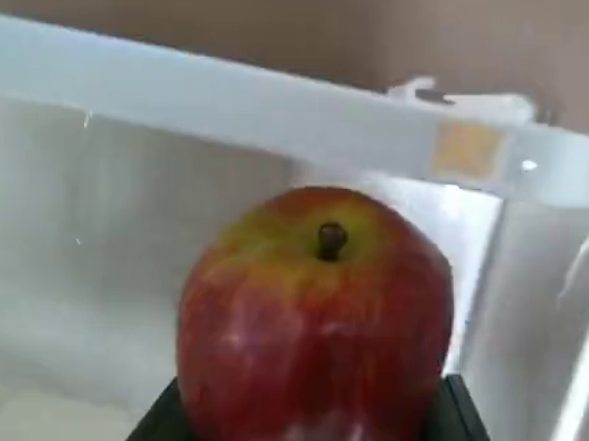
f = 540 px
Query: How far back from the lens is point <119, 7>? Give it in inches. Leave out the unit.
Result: 7.3
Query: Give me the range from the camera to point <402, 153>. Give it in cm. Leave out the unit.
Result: 7.8
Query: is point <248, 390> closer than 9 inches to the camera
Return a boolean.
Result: True
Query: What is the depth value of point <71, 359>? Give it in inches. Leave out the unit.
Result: 8.6
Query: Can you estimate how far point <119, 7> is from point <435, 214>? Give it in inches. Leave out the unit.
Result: 5.1
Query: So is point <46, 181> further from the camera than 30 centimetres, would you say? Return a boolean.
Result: False
